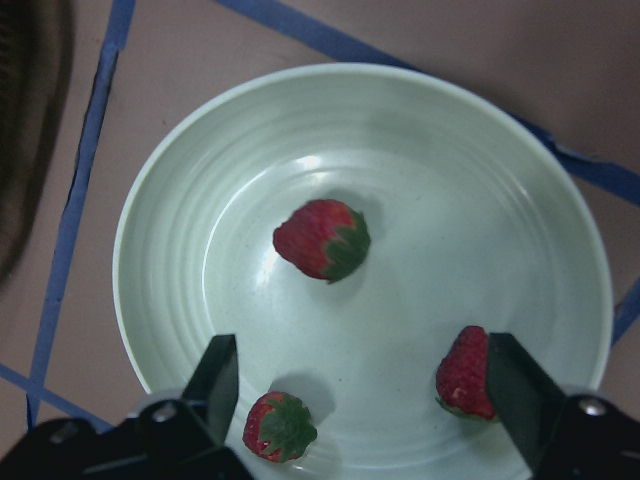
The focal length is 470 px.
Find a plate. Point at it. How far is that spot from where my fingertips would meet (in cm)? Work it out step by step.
Where the fingertips would meet: at (361, 352), depth ≈ 15.9 cm
Plate: at (149, 221), depth ≈ 19.6 cm
Forward = object depth - fingertip depth = 19.6 - 15.9 = 3.7 cm
Right of the fingertips ≈ -8.6 cm
Down from the fingertips ≈ -4.6 cm
Total distance = √(forward² + right² + down²) = √(3.7² + (-8.6)² + (-4.6)²) = 10.4 cm
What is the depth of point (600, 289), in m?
0.162
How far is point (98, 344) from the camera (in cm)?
24.8
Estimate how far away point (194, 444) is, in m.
0.087
